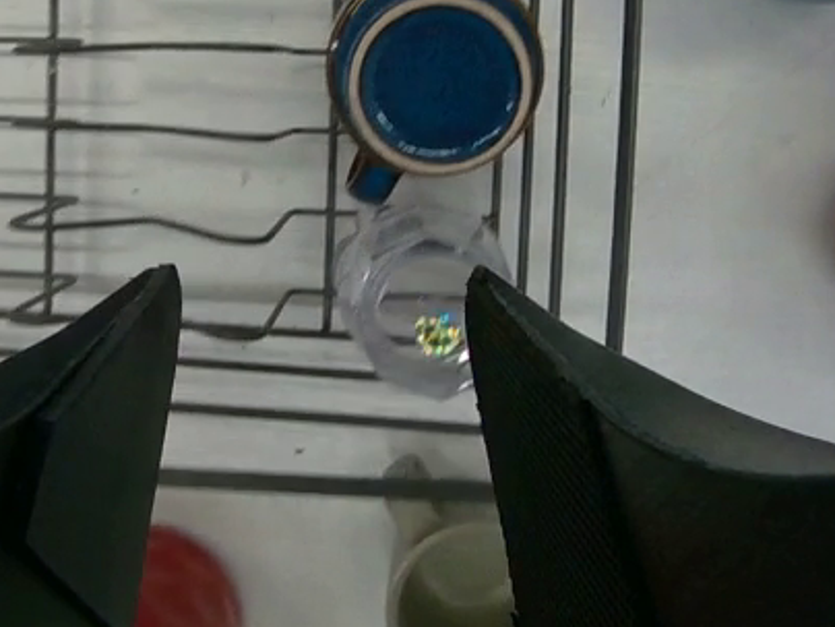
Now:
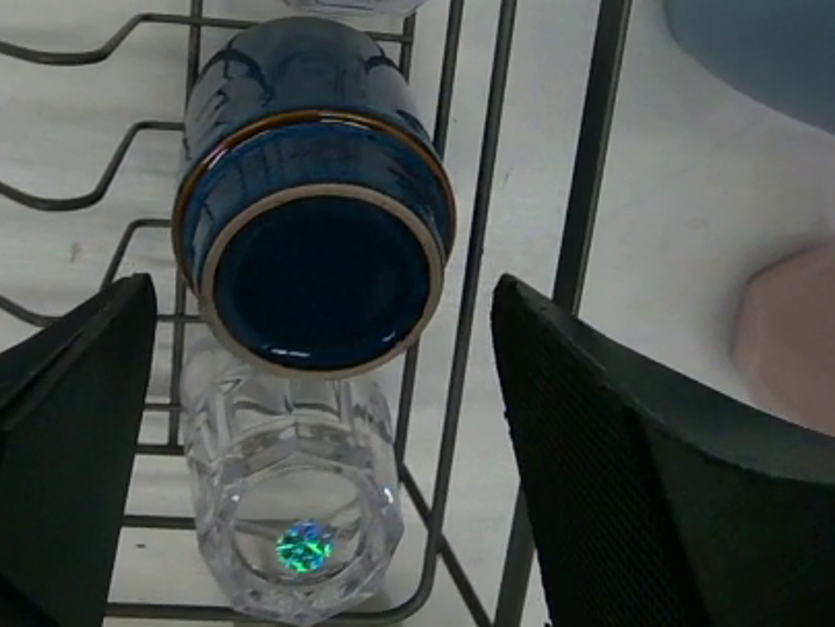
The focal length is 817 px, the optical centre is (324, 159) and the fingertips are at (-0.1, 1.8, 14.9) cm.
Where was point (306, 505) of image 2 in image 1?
[436, 286]
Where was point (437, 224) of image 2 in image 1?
[521, 34]
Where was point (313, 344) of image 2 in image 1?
[436, 139]
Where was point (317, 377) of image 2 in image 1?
[440, 176]
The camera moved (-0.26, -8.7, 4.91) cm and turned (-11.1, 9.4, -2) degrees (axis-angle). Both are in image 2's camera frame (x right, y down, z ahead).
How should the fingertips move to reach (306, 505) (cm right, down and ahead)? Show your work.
Match in image 1: (436, 286)
Lens distortion: small
Without the rotation = (436, 286) rotated by (11.1, -9.4, 2) degrees = (299, 127)
Disparity in y = 127 - 505 = -378 px
Pixels from centre = 127 - 159 = -32 px
Depth = (focal length * move down - pixels from centre * move ahead) / disparity = (817 * (-8.7) - (-32) * 4.91) / (-378) = (-7107.9 - (-157.12)) / (-378) = -6950.78 / (-378) = 18.4 cm
Right of the camera = (x - centre x) * depth / focal length = (306 - 324) * 18.4 / 817 = -0.4 cm
Down from the camera = (y - centre y) * depth / focal length = (505 - 159) * 18.4 / 817 = 7.8 cm
From the fingertips = (right, down, depth) - fingertips = (-0.4, 7.8, 18.4) - (-0.1, 1.8, 14.9) = (-0.3, 6.0, 3.5) cm
Would the fingertips close on that exact spot? no
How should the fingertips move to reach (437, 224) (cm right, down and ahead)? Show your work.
Match in image 1: (521, 34)
Lens distortion: small
Without the rotation = (521, 34) rotated by (11.1, -9.4, 2) degrees = (396, -125)
Disparity in y = -125 - 224 = -349 px
Pixels from centre = -125 - 159 = -284 px
Depth = (focal length * move down - pixels from centre * move ahead) / disparity = (817 * (-8.7) - (-284) * 4.91) / (-349) = (-7107.9 - (-1394.44)) / (-349) = -5713.46 / (-349) = 16.4 cm
Right of the camera = (x - centre x) * depth / focal length = (437 - 324) * 16.4 / 817 = 2.3 cm
Down from the camera = (y - centre y) * depth / focal length = (224 - 159) * 16.4 / 817 = 1.3 cm
From the fingertips = (right, down, depth) - fingertips = (2.3, 1.3, 16.4) - (-0.1, 1.8, 14.9) = (2.4, -0.5, 1.5) cm
Would the fingertips close on that exact spot? maybe
